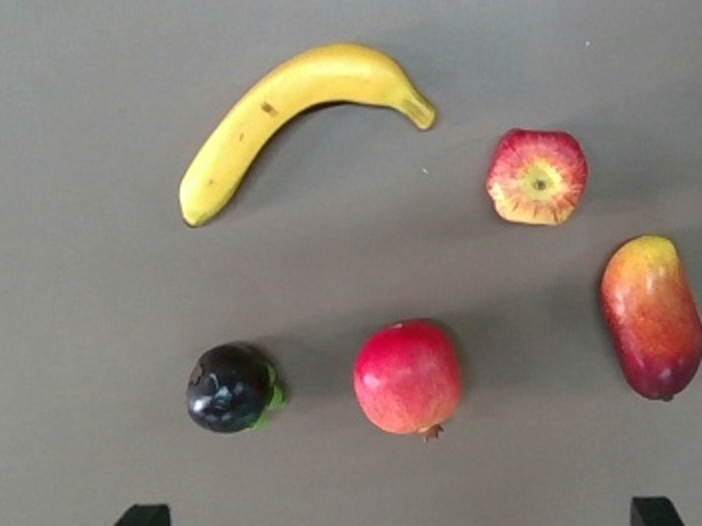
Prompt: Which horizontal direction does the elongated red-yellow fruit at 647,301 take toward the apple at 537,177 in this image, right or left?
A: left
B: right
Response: A: left

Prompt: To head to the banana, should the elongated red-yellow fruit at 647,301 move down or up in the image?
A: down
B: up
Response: B: up

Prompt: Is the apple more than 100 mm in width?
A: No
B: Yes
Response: A: No

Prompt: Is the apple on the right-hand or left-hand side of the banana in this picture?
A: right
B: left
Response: A: right

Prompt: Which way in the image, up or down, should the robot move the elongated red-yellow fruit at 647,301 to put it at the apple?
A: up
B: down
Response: A: up

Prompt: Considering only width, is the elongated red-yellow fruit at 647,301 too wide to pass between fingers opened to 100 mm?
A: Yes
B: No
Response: B: No

